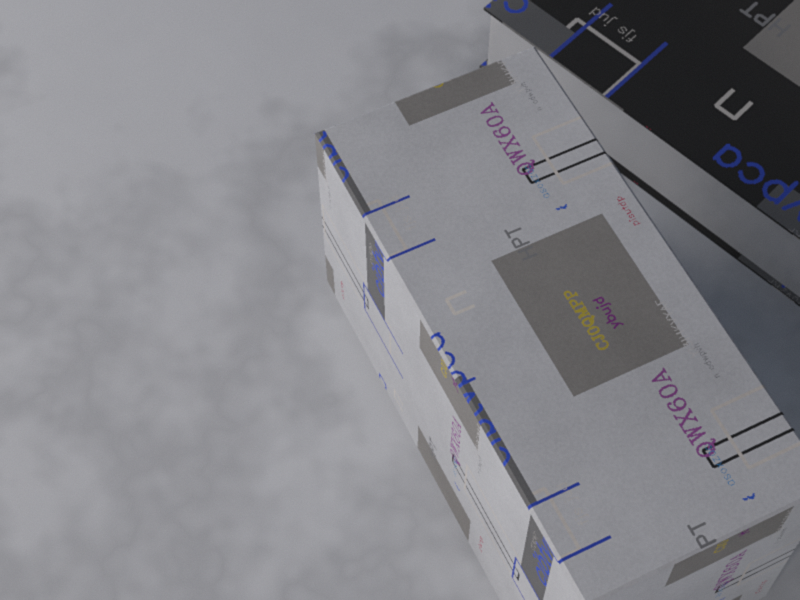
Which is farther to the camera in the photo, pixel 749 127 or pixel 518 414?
pixel 749 127

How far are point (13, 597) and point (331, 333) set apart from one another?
112 mm

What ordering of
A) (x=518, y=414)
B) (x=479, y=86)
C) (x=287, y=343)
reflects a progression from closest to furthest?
(x=518, y=414), (x=479, y=86), (x=287, y=343)

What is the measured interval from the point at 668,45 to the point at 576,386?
0.482 feet

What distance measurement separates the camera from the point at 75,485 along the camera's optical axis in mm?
414

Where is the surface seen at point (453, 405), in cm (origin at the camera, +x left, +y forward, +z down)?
(-1.2, 35.8, 2.5)

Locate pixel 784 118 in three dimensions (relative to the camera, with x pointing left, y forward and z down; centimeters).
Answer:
(-11.0, 43.8, -5.2)

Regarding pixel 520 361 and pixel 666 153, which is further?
pixel 666 153

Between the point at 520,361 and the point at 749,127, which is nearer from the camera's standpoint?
the point at 520,361

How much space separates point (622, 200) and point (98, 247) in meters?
0.164

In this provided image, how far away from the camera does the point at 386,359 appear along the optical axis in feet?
1.344

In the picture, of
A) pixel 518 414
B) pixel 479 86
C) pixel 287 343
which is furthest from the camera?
pixel 287 343

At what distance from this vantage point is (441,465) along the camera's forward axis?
0.398 metres

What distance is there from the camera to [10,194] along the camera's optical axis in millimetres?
460

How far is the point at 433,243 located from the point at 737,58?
13.7 centimetres

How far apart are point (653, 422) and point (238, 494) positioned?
125mm

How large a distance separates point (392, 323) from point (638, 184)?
0.370ft

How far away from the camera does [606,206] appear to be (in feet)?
1.212

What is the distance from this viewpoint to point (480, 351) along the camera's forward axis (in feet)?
1.148

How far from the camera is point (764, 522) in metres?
0.332

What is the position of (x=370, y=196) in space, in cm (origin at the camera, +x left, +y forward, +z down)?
(0.7, 37.1, -2.5)

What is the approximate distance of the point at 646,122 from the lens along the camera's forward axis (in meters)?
0.438

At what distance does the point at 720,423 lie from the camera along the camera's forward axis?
341 mm
